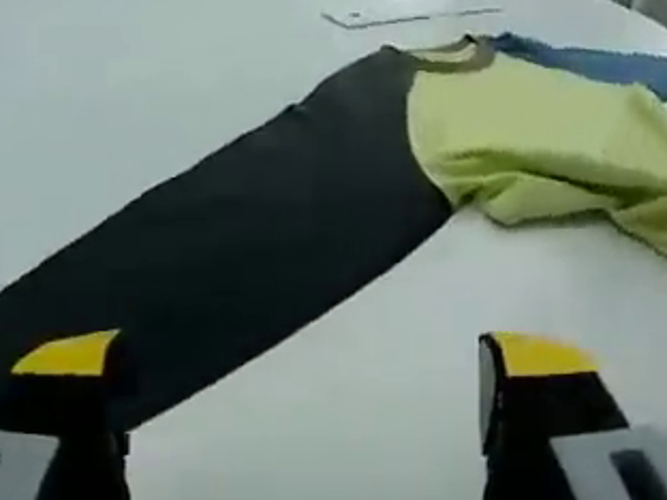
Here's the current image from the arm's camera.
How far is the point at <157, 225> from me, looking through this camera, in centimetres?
23.1
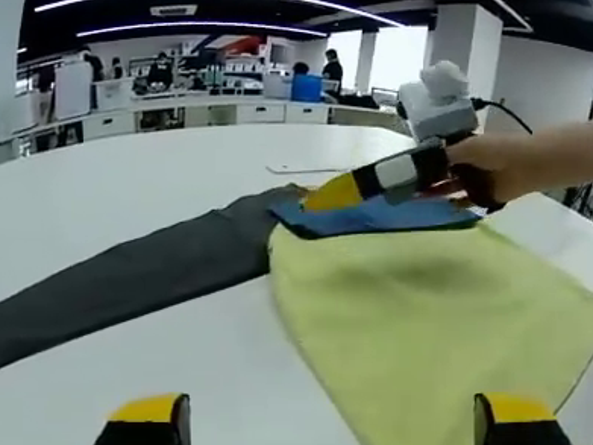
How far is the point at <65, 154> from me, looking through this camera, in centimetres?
73.5
